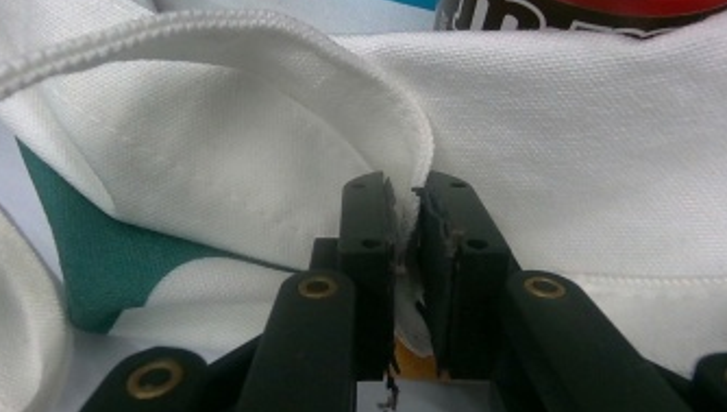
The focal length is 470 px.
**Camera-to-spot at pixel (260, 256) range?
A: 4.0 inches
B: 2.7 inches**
A: 4.0 inches

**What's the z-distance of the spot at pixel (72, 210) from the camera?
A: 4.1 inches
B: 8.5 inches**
A: 4.1 inches

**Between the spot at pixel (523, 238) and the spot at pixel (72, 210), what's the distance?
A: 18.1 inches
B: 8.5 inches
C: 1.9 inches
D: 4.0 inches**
D: 4.0 inches

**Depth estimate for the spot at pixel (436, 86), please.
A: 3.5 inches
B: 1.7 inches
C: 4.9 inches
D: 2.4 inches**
A: 3.5 inches

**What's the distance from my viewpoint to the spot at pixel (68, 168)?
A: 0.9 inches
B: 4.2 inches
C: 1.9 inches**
B: 4.2 inches

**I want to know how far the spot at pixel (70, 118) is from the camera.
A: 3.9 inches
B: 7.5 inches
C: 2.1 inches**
A: 3.9 inches

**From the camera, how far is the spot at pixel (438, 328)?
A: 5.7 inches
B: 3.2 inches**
B: 3.2 inches

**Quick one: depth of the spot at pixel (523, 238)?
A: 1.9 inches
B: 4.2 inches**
B: 4.2 inches

